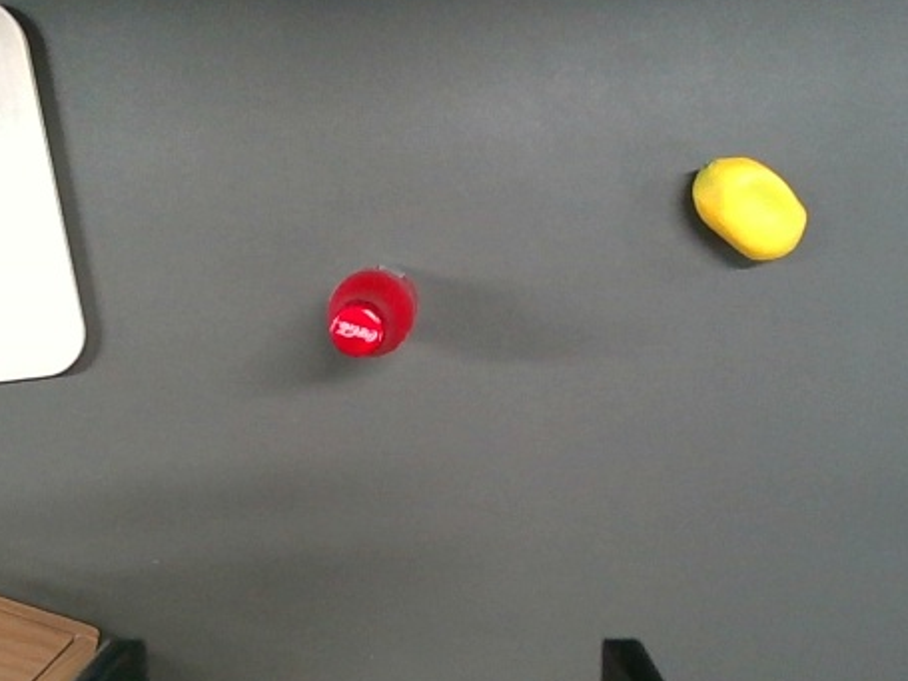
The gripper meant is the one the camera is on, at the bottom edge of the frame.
[request] Please report the distance between the fingertips and the bottle. Tell me briefly.
[reply] approx 26.6cm
